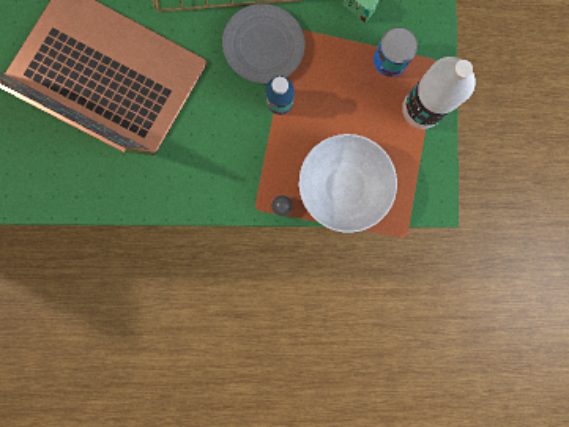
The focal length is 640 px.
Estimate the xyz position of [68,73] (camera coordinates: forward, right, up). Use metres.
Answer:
(1.325, -0.425, 0.280)

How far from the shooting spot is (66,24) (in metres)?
1.332

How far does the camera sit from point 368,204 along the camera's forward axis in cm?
131.7

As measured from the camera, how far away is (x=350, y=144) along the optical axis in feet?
4.258

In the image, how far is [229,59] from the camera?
132.3cm

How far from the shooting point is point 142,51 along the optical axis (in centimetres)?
133.0

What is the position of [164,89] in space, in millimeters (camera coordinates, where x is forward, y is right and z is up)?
(1326, -239, 253)

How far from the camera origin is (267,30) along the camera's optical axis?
4.407 feet

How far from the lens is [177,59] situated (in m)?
1.330

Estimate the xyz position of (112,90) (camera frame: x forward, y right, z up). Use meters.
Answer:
(1.325, -0.340, 0.247)

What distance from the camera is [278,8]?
4.358 ft

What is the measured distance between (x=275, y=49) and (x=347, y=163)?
11.11 inches

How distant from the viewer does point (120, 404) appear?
212.1 cm

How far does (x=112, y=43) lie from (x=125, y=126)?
173 mm

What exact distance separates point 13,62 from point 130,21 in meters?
0.237
